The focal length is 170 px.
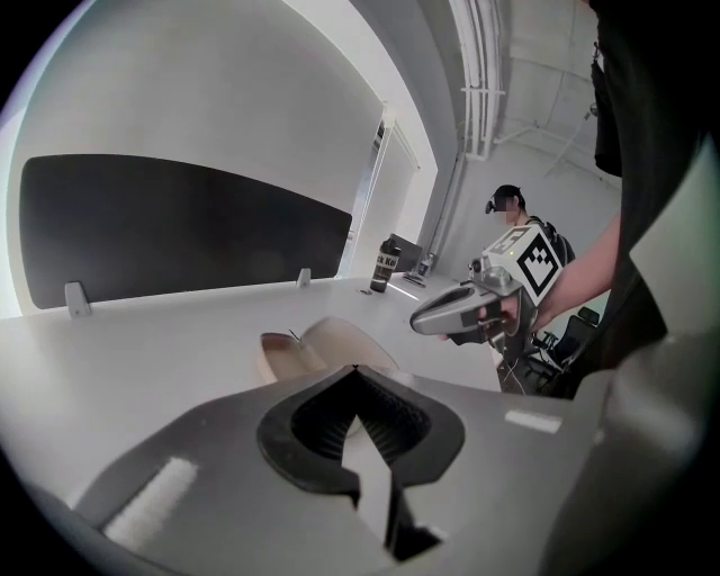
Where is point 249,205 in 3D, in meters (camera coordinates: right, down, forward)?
(-0.223, -0.163, 0.286)

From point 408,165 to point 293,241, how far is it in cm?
143.2

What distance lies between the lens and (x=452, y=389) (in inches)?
2.53

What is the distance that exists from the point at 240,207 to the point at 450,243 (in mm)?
3124

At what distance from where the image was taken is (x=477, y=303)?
0.167m

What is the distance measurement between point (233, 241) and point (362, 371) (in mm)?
353

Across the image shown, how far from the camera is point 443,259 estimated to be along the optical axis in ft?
9.237

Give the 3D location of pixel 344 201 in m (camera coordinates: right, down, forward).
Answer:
(-0.078, -0.426, 0.802)

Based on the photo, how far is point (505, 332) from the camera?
0.560 feet

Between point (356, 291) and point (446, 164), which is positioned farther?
point (446, 164)

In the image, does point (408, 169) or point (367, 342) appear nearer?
point (367, 342)

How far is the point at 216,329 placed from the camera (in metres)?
0.227

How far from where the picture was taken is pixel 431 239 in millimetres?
2366

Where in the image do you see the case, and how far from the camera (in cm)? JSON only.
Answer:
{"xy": [327, 342], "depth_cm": 25.2}

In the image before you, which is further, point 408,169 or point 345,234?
point 408,169

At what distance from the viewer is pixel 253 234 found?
0.321m

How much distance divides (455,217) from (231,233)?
3253 mm

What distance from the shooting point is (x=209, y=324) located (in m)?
0.229
